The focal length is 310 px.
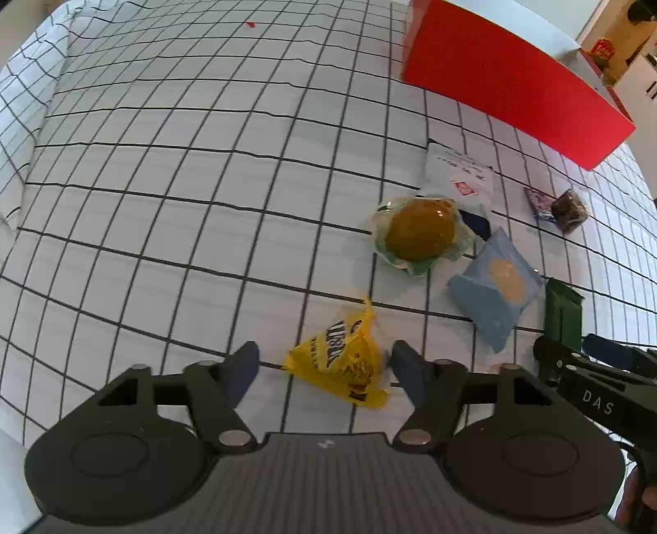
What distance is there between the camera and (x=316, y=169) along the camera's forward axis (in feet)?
0.707

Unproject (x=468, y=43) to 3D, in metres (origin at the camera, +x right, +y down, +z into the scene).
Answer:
(0.131, -0.210, 0.198)

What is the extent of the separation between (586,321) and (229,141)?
0.348m

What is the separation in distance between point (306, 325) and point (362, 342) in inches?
1.75

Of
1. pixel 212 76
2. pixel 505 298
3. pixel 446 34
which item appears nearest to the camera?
pixel 505 298

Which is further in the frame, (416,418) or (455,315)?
(455,315)

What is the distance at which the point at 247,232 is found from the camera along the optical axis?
0.193 metres

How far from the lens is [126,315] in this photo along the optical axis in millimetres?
165

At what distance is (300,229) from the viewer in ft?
0.649

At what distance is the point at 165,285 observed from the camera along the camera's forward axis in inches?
6.89

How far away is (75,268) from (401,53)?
39.9 cm

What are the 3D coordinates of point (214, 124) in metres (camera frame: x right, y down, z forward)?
(-0.092, -0.123, 0.221)

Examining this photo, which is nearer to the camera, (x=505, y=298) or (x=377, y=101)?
(x=505, y=298)

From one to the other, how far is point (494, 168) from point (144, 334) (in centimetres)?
31.1

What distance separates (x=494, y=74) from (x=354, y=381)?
0.299 metres

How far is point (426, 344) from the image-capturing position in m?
0.182

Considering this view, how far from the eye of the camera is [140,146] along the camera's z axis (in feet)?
0.683

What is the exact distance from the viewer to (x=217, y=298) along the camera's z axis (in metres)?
0.177

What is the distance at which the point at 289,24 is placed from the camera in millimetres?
292

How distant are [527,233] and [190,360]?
275 millimetres

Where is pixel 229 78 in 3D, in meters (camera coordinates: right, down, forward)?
(-0.092, -0.188, 0.244)

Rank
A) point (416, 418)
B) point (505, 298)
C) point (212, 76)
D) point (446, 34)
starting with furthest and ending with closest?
point (212, 76)
point (446, 34)
point (505, 298)
point (416, 418)
